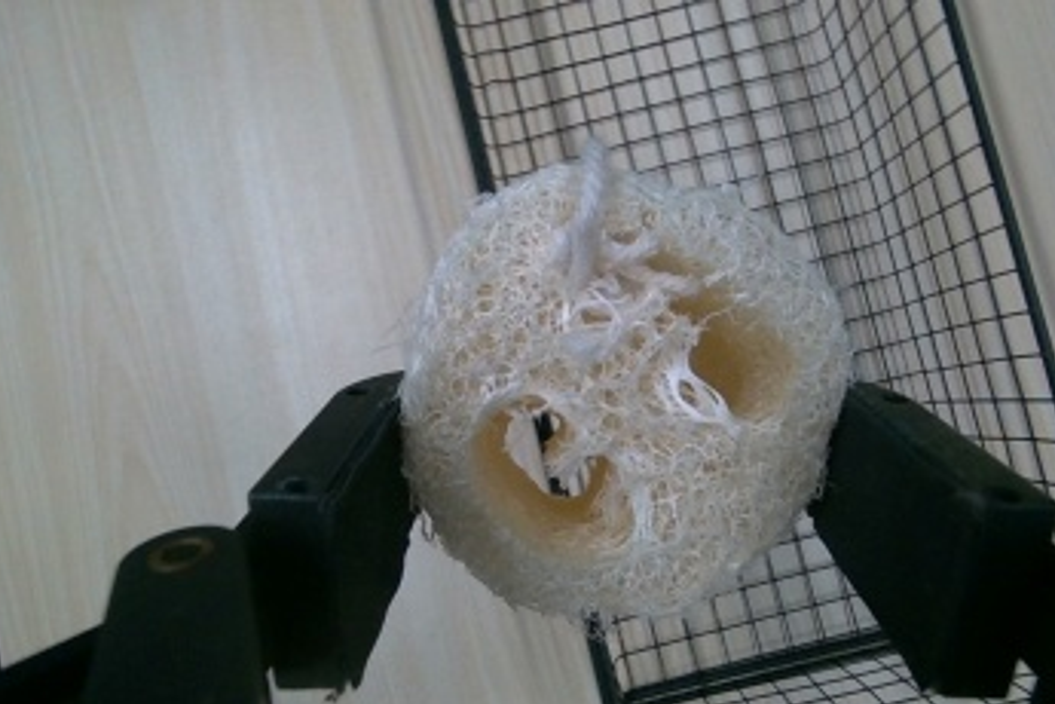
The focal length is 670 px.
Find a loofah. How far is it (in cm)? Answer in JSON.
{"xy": [628, 356], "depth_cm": 7.9}
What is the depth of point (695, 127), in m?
0.27
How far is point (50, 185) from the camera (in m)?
0.28
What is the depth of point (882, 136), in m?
0.27
